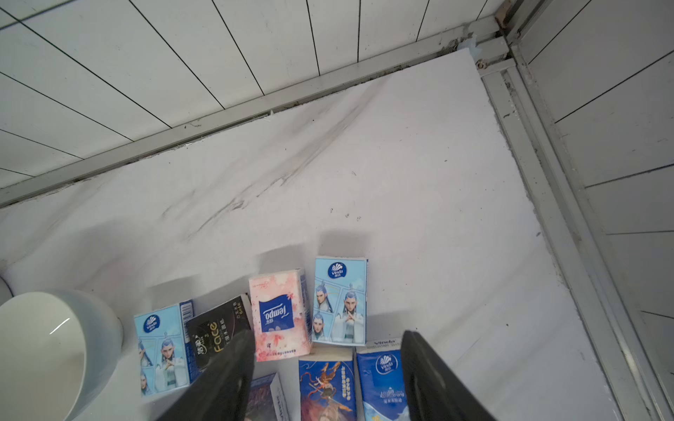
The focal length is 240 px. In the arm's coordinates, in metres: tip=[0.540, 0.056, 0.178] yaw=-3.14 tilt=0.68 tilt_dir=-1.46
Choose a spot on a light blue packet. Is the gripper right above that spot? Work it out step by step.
Light blue packet: at (341, 303)
Where the gripper would land: (341, 299)
Offset right in the image ≈ 0.000 m
Offset up in the image ≈ -0.004 m
Image right, in the arm's axes = (cos(yaw), sin(yaw)) = (cos(-3.14), sin(-3.14)) = (-1.000, -0.002)
Image up, in the arm's axes = (-sin(yaw), cos(yaw)) = (0.002, -1.000)
Move = offset right · image right + offset up · image up = 0.000 · (-1.000, -0.002) + (-0.004) · (0.002, -1.000) = (0.000, 0.004) m
Target = tip + move = (0.540, 0.056) + (0.000, 0.004) = (0.540, 0.060) m
Distance to move = √(0.000² + 0.004²) = 0.004 m
Lined up (within 0.02 m)? 0.004 < 0.02, so yes
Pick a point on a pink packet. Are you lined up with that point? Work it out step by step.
Pink packet: at (277, 313)
Where the gripper would land: (341, 299)
Offset right in the image ≈ -0.062 m
Offset up in the image ≈ -0.014 m
Image right, in the arm's axes = (cos(yaw), sin(yaw)) = (cos(-3.14), sin(-3.14)) = (-1.000, -0.002)
Image up, in the arm's axes = (-sin(yaw), cos(yaw)) = (0.002, -1.000)
Move = offset right · image right + offset up · image up = -0.062 · (-1.000, -0.002) + (-0.014) · (0.002, -1.000) = (0.062, 0.014) m
Target = tip + move = (0.540, 0.056) + (0.062, 0.014) = (0.602, 0.070) m
Distance to move = √(0.062² + 0.014²) = 0.064 m
Lined up (within 0.02 m)? 0.064 ≥ 0.02, so no
